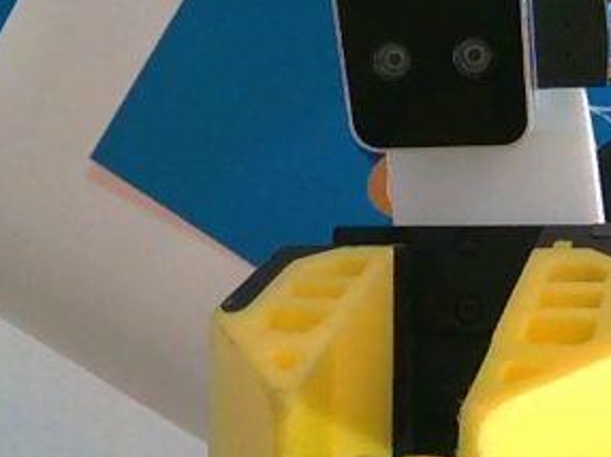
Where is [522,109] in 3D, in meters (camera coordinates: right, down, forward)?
(0.048, -0.026, 0.181)

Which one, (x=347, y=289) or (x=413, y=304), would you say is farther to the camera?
(x=413, y=304)

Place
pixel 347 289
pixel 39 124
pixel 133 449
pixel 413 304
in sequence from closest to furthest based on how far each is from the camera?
pixel 347 289 < pixel 413 304 < pixel 133 449 < pixel 39 124

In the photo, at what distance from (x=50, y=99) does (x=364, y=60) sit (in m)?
0.565

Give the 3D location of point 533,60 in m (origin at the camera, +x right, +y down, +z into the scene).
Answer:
(0.049, -0.036, 0.177)

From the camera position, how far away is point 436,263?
0.187m

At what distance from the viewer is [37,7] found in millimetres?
680

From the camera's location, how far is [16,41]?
2.270 ft

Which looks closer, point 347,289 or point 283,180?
point 347,289

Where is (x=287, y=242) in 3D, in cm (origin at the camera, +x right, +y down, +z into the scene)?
(-1.4, 1.1, 71.4)

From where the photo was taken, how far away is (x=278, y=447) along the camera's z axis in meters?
0.117

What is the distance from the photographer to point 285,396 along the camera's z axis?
118 millimetres

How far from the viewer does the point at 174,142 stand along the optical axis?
2.296 feet

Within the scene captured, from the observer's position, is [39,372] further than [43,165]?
No

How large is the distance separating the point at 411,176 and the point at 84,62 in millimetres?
544

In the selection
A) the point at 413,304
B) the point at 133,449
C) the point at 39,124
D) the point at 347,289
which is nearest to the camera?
the point at 347,289

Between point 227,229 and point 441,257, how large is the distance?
1.770 feet

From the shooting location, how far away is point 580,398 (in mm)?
110

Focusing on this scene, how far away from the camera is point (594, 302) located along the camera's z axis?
0.136 m

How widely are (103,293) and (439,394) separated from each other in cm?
60.3

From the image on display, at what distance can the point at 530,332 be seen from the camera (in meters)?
0.127

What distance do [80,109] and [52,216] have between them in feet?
0.323

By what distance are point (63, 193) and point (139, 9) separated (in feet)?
0.562
